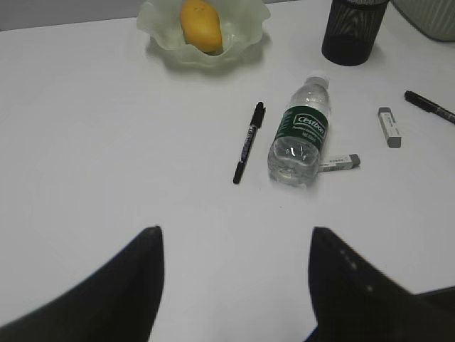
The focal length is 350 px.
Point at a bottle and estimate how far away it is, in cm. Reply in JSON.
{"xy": [294, 153], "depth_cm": 38.8}
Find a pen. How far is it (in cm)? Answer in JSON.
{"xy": [257, 121], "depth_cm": 47.5}
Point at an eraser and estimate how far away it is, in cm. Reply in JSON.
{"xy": [387, 121], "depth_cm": 47.0}
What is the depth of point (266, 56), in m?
0.58
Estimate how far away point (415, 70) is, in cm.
55.3
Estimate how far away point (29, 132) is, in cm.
47.8
